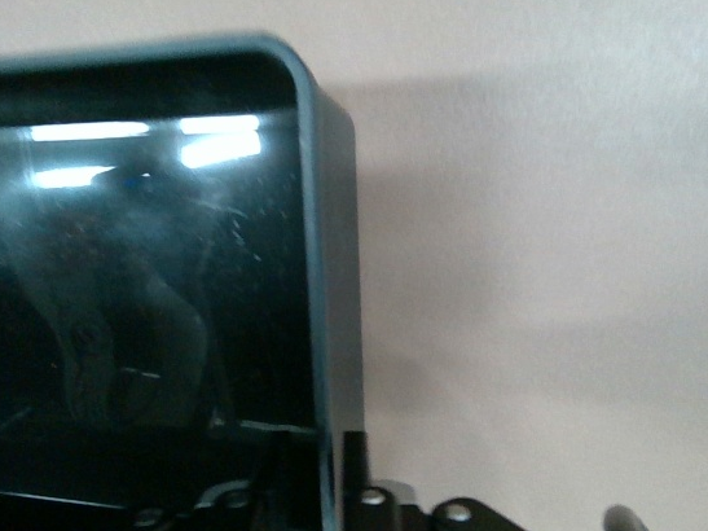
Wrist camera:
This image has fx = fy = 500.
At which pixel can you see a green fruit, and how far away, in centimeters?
Green fruit not found.
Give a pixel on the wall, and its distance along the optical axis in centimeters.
387,223, 22.6 cm
